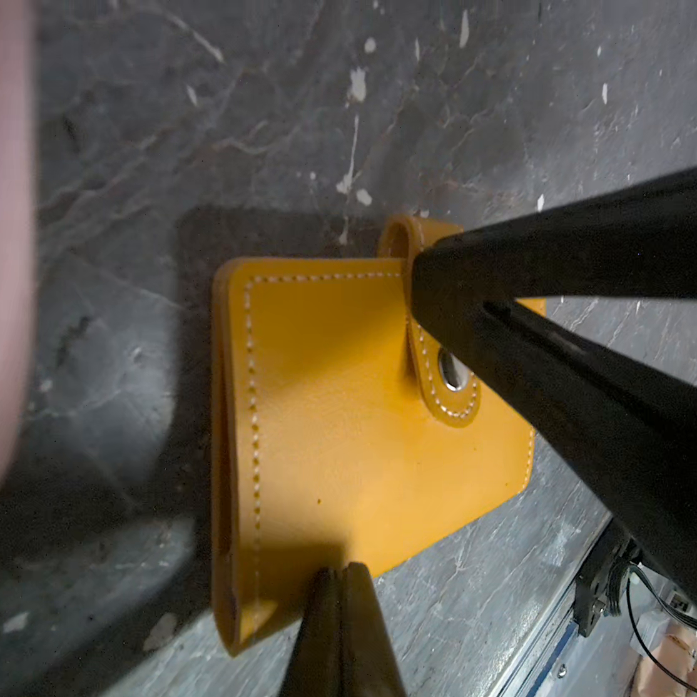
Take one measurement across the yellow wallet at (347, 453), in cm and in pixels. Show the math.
Actual size: about 7.2 cm
Endpoints: (276, 257), (389, 569)
Size in pixels = sqrt((389 - 276)^2 + (569 - 257)^2) = 332 px
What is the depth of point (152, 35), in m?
0.060
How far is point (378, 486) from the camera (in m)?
0.093
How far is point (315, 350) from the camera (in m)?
0.079
